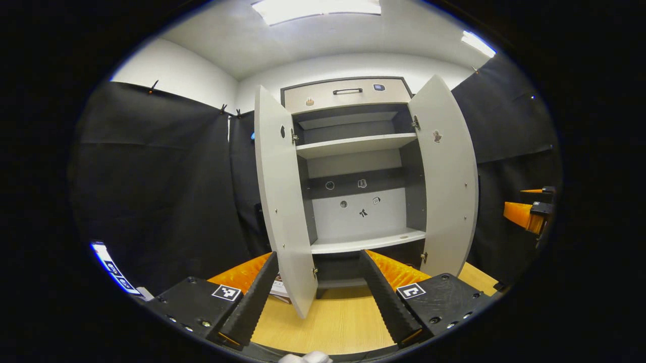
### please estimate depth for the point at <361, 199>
approximately 756 mm

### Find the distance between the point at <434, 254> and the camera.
approximately 376 mm

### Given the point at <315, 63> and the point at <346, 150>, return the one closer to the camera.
the point at <346, 150>

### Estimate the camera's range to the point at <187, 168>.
approximately 653 mm

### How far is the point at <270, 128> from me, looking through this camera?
approximately 347 mm

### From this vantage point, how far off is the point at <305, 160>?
approximately 758 mm

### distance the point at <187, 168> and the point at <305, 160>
approximately 659 mm

